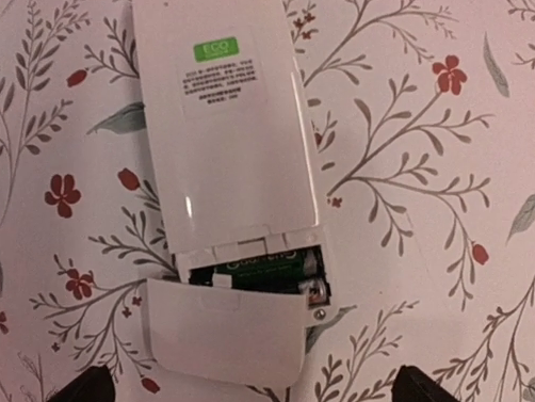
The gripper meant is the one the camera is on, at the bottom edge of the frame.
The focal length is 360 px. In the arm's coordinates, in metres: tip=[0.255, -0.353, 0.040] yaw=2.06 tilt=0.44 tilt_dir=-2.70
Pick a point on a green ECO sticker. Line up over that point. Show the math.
Green ECO sticker: pixel (225, 47)
Where the gripper would land: (251, 359)
Offset right in the picture ≈ -0.009 m
Offset up in the picture ≈ 0.106 m
Picture right, in the arm's axes = (cos(yaw), sin(yaw)) = (cos(2.06), sin(2.06)) = (-0.470, 0.883)
Picture up, in the arm's axes = (-sin(yaw), cos(yaw)) = (-0.883, -0.470)
Move = offset right · picture right + offset up · picture up = -0.009 · (-0.470, 0.883) + 0.106 · (-0.883, -0.470) = (-0.089, -0.058) m
Target = tip + move = (0.255, -0.353) + (-0.089, -0.058) = (0.166, -0.411) m
Length of the move = √((-0.089)² + (-0.058)²) = 0.106 m
Already lined up (within 0.02 m)? 0.106 ≥ 0.02, so no
